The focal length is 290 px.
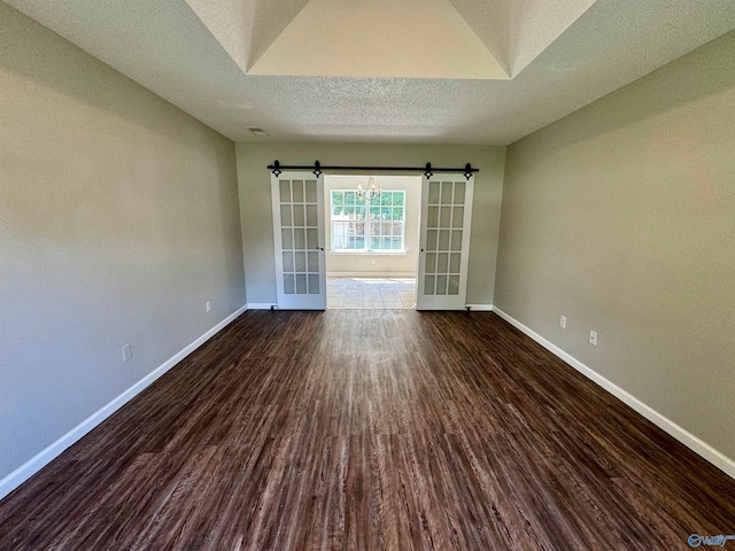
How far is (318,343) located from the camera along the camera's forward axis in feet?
11.2

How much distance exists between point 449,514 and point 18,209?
267cm

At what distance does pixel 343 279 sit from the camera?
7227mm

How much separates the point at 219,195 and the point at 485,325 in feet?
12.8

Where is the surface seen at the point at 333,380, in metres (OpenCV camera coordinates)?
(-0.30, 0.94, 2.63)

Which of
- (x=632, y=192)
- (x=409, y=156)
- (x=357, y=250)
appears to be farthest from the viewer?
(x=357, y=250)

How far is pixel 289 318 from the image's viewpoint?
4262mm

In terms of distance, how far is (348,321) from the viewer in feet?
13.6

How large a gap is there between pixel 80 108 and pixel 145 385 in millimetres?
2058

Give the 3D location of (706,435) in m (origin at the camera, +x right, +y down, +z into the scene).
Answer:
(2.05, 0.97, 1.77)

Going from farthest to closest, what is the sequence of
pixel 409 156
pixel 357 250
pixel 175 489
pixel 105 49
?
pixel 357 250 → pixel 409 156 → pixel 105 49 → pixel 175 489

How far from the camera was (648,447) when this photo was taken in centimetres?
185

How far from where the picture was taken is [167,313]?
273 cm

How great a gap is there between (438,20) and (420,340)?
9.81 feet

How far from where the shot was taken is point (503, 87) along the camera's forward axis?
2.31 meters

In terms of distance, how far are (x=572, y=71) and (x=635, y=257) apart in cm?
143

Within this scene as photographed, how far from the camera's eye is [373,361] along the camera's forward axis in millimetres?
3004

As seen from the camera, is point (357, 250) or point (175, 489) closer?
point (175, 489)

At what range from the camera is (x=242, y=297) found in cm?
448

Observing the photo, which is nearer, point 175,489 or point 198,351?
point 175,489

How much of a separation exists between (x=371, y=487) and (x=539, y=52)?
2.72 m

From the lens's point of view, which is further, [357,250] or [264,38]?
[357,250]

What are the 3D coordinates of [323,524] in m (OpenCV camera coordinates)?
(-0.21, 1.16, 1.36)
